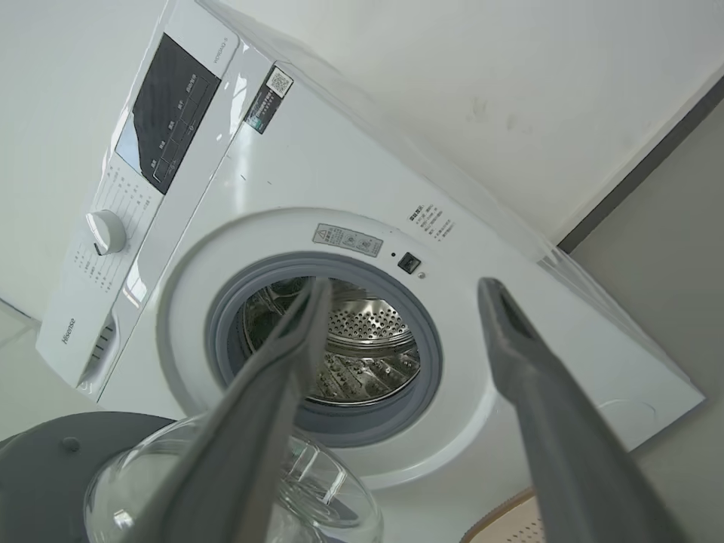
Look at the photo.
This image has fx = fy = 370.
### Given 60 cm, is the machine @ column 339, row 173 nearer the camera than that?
yes

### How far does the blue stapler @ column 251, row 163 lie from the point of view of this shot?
I can't answer that: there isn't a blue stapler in the photo.

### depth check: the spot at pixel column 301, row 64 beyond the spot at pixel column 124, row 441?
yes

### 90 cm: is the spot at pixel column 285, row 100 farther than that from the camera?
no

